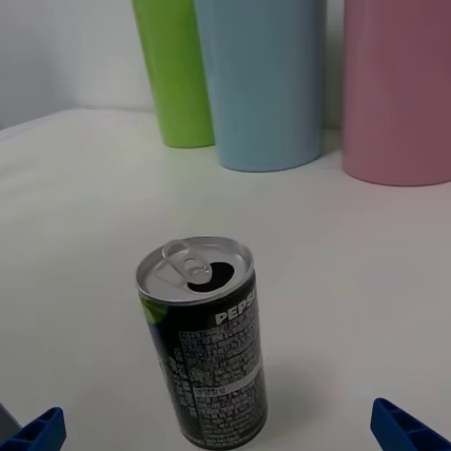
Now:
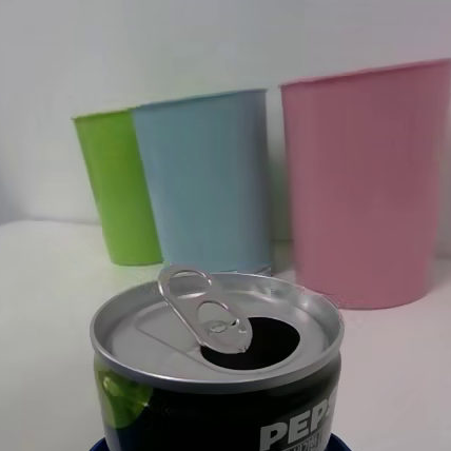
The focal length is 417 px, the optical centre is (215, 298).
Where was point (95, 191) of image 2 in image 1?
[152, 70]
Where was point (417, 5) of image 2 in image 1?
out of view
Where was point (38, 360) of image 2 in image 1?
[109, 224]
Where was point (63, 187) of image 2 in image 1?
[115, 72]
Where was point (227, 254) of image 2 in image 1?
[280, 131]
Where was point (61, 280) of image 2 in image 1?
[120, 162]
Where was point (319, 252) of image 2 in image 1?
[372, 126]
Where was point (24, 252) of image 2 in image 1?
[81, 139]
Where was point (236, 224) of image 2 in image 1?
[291, 100]
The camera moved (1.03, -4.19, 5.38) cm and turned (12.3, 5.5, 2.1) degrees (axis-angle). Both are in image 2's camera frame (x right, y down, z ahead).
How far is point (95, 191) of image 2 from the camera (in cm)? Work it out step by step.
Same point in image 1: (152, 70)
Lens distortion: small
Corrected for the turn = (152, 70) rotated by (-12.3, -5.5, -2.1) degrees = (111, 175)
Disparity in x = 111 - 95 = 16 px
Pixels from centre = 111 - 215 = -104 px
Depth = (focal length · move right - pixels from centre · move ahead) / disparity = (417 · 1.03 - (-104) · 5.38) / 16 = (429.51 - (-559.52)) / 16 = 989.03 / 16 = 61.8 cm
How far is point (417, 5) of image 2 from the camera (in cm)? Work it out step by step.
Same point in image 1: out of view, so can't triangulate
Depth by eye ≈ 43.0 cm
